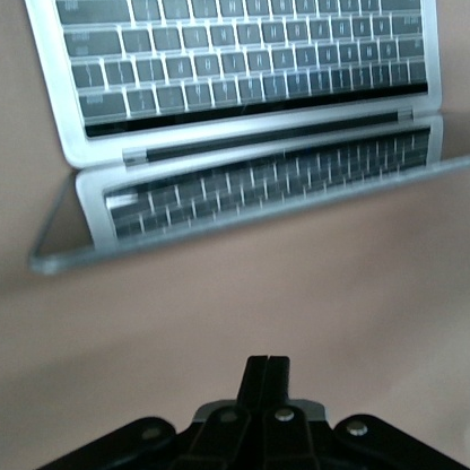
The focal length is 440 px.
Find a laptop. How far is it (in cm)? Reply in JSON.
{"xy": [210, 67], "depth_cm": 30.2}
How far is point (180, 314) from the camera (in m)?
0.327
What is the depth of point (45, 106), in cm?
26.9
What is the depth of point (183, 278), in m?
0.324
